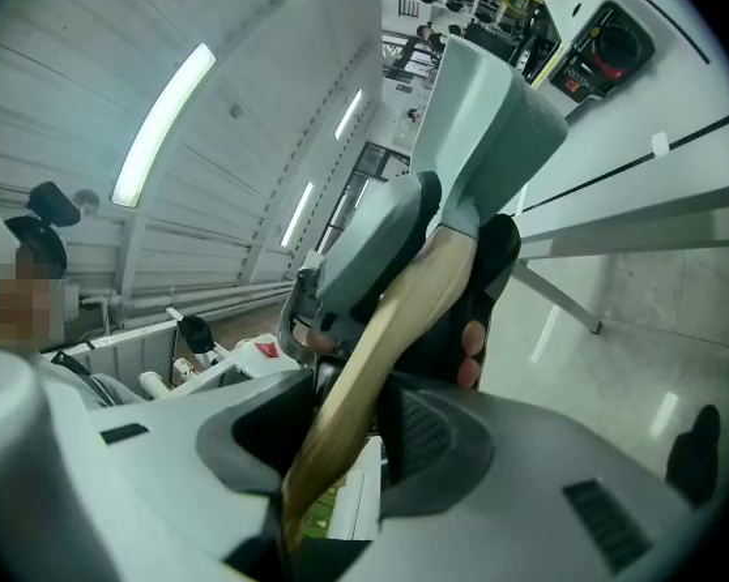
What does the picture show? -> A gripper holds a grey-green scoop-like tool by its pale brown handle in a bright indoor workspace with a white table on the right.
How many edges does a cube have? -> Twelve edges
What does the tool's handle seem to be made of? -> It seems to be made of wood.
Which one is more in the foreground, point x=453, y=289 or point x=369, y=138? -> Point x=453, y=289.
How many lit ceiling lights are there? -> There are three lit ceiling lights.
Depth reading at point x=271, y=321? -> 2.81 m.
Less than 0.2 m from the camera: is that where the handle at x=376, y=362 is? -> Yes.
